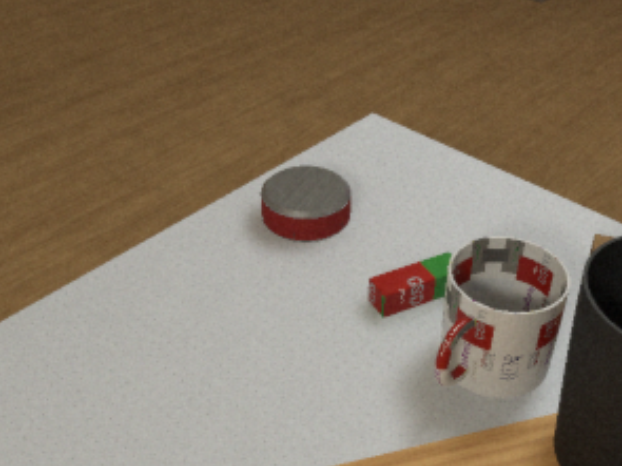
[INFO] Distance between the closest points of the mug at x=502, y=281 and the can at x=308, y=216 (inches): 6
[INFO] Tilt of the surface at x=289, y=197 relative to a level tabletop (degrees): 1
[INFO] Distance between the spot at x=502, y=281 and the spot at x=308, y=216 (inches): 8
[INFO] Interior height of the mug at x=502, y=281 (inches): 3
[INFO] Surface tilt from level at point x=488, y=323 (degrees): 90
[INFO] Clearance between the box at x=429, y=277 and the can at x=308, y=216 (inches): 3
